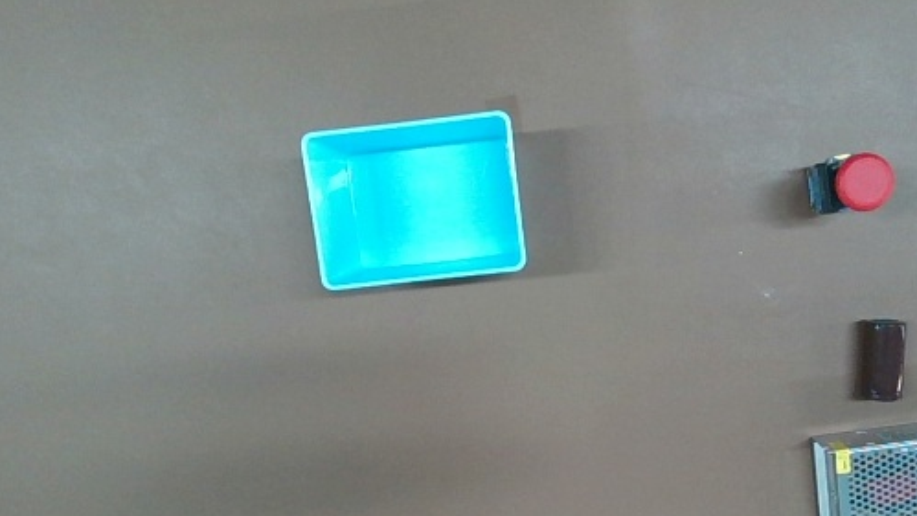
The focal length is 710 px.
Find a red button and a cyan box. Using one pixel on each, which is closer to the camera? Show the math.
Red button: pixel (860, 182), depth ≈ 47.4 cm
Cyan box: pixel (416, 250), depth ≈ 56.1 cm
Depths: 47.4 < 56.1
Closer to the camera: red button
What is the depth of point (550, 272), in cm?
56.3
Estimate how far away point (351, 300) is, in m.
0.568
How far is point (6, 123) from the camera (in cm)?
55.4
